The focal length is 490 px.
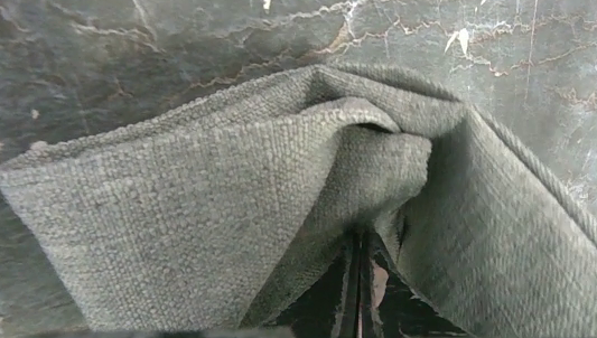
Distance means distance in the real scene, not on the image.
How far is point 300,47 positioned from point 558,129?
6.10 inches

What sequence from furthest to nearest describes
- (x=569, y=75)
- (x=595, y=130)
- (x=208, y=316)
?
(x=595, y=130)
(x=569, y=75)
(x=208, y=316)

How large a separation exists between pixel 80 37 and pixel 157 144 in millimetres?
24

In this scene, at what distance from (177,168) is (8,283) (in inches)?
1.60

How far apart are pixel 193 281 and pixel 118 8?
0.057m

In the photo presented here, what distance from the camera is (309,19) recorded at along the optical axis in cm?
12.2

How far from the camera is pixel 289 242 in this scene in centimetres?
11.5

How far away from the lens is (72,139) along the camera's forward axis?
10.0cm

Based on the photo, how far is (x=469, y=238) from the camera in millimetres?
120

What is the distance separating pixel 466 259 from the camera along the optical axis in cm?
12.0

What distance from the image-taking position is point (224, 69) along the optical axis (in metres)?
0.113

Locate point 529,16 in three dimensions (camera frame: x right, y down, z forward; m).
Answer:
(0.087, -0.058, 0.174)

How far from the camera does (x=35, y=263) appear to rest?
10.4 cm

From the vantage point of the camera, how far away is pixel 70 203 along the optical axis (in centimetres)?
9.6

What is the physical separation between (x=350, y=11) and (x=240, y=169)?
55mm

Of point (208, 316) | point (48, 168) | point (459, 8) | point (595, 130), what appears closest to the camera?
point (48, 168)

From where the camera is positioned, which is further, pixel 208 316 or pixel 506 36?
pixel 506 36

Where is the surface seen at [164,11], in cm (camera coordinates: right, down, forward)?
(-2.6, -3.1, 10.2)

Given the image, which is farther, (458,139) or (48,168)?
(458,139)

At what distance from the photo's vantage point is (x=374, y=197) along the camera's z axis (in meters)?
0.129

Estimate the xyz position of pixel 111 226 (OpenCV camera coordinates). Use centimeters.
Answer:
(-3.6, 1.1, 9.9)

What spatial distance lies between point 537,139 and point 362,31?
0.397 ft

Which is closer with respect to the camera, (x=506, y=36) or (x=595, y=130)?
(x=506, y=36)
